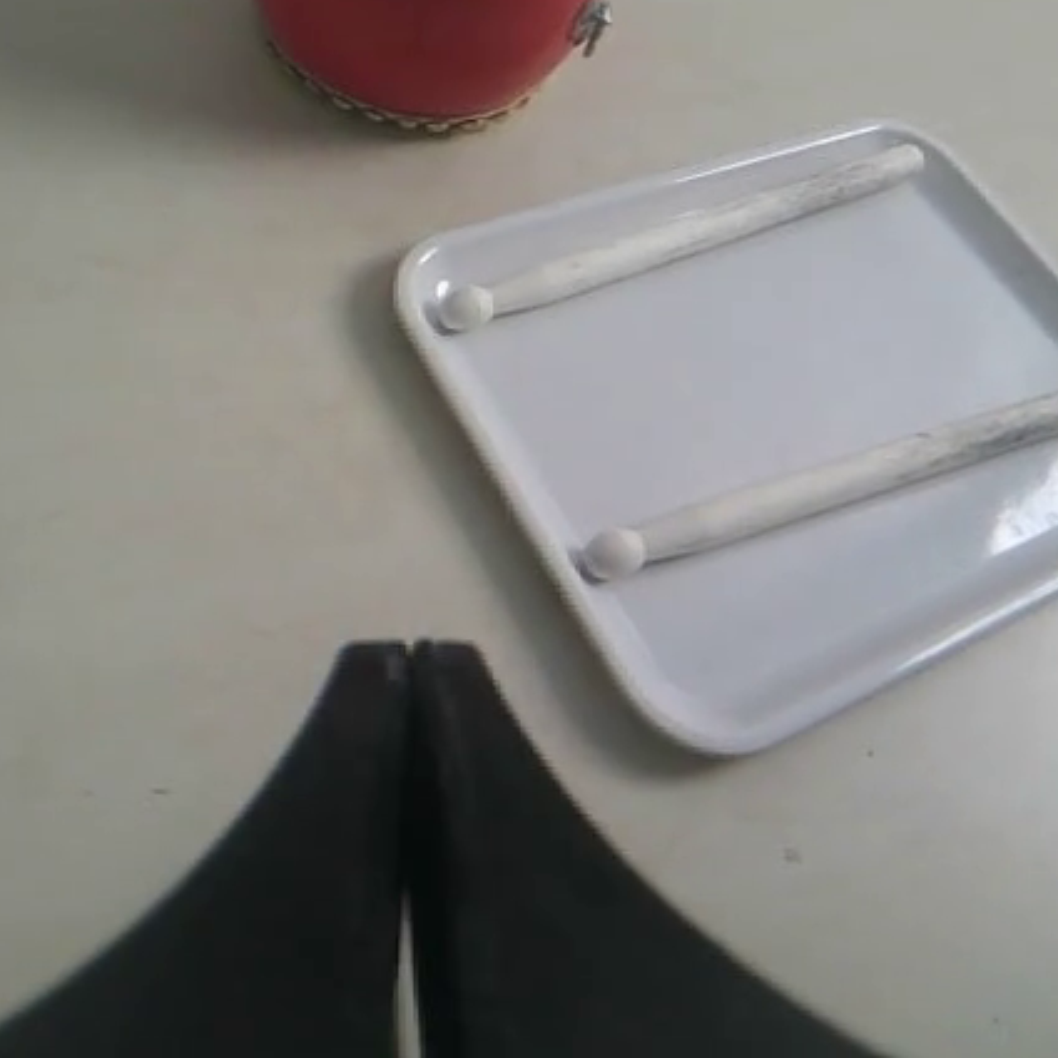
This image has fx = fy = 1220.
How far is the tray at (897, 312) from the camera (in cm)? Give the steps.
Real span ≈ 20.0 cm
Opposite edges: (687, 169), (950, 650)
Apparent span = √((950 - 687)² + (650 - 169)²) = 548 px
Distance from the camera = focal length × real span / apparent span = 1220 × 20.0 / 548 = 44.5 cm
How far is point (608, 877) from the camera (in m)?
0.078
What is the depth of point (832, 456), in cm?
41.7
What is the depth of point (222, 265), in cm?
40.9
